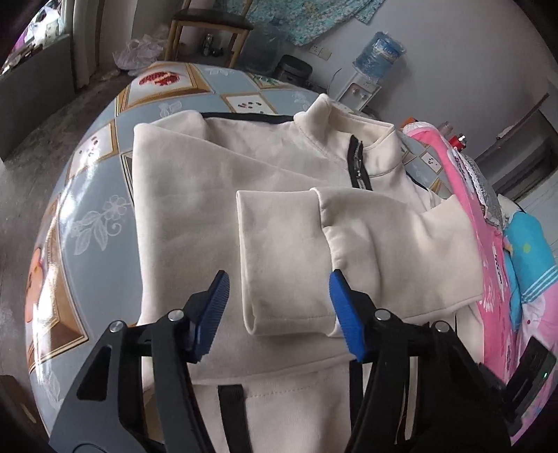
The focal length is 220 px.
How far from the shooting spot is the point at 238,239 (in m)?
0.154

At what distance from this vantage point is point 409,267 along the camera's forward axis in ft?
0.700

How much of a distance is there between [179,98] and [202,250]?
0.660ft

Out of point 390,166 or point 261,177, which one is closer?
point 261,177

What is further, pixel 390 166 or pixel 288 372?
pixel 390 166

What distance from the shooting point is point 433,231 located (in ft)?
0.818

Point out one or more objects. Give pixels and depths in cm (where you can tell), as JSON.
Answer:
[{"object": "wooden chair", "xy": [212, 17]}, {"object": "patterned table", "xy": [87, 208]}, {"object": "cuffs", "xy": [279, 258], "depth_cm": 15.0}, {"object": "plastic bag", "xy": [139, 52]}, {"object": "cream zip-up jacket", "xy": [216, 188], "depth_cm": 16.3}, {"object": "water dispenser", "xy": [369, 70]}]

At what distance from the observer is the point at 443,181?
0.409 metres

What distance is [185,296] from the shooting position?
0.116m

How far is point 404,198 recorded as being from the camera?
296 millimetres

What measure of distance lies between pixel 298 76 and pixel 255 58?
363 mm

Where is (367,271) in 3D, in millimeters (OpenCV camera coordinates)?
(74, 43, 170)

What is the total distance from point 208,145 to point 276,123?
106 mm

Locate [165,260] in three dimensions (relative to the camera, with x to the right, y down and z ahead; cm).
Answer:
(-7.2, 2.5, 11.8)

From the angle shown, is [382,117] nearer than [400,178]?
No

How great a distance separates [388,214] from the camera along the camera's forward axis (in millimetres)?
231

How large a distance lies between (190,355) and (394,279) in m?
0.205

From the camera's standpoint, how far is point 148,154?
0.142 m
